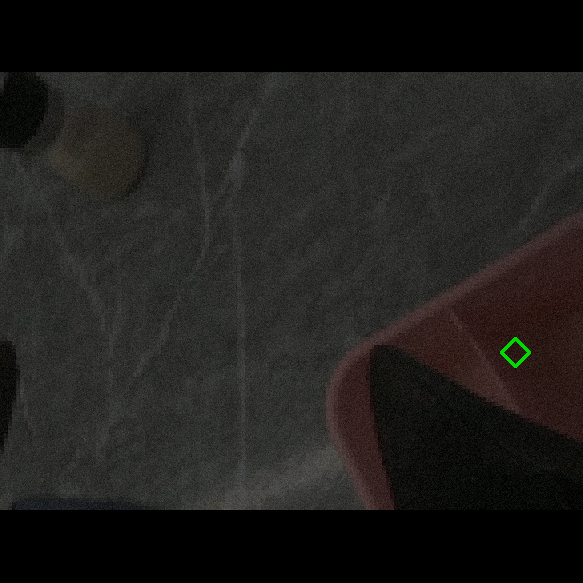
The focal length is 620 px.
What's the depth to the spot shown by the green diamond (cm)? The camera is 28.7 centimetres from the spot shown by the green diamond.
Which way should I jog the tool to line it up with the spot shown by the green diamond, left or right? The answer is right.
